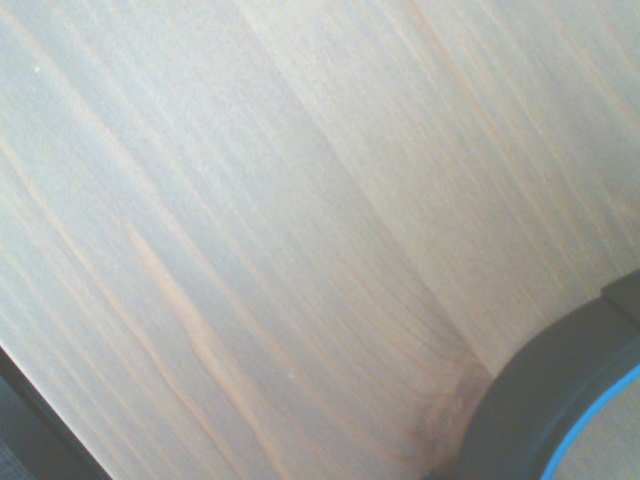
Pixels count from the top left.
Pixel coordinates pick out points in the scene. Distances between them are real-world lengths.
If I drew a straight line from the spot at (x=213, y=332) to the spot at (x=447, y=180), how long would it be? Use a full sentence.
The straight-line distance between the spot at (x=213, y=332) and the spot at (x=447, y=180) is 64 mm.
Quick one: depth of the spot at (x=279, y=149)? Use a full sentence.
Looking through the camera, the spot at (x=279, y=149) is about 135 mm away.
Calculate the distance from the spot at (x=279, y=149) to the spot at (x=70, y=30). Reply in plain English.
Straight-line distance, the spot at (x=279, y=149) to the spot at (x=70, y=30): 50 mm.
how far apart the spot at (x=592, y=135) and the spot at (x=335, y=459)
Use a full sentence.
The Euclidean distance from the spot at (x=592, y=135) to the spot at (x=335, y=459) measures 96 mm.
depth from camera for the spot at (x=592, y=135)
Use a full sentence.
The distance between the lens and the spot at (x=592, y=135) is 136 mm.
